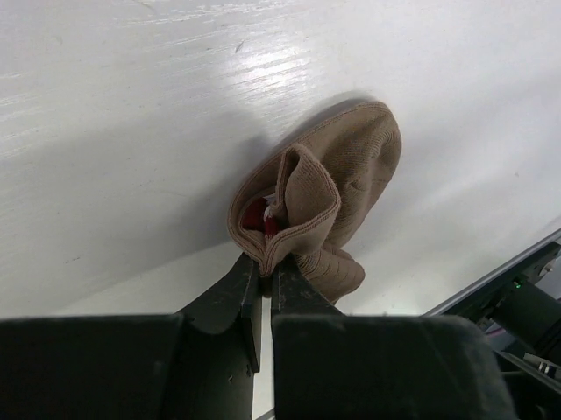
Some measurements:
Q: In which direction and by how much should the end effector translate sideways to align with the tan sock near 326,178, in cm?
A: right by 2.2 centimeters
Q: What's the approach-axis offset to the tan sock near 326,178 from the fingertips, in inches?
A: roughly 0.3 inches
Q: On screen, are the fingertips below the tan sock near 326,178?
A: yes
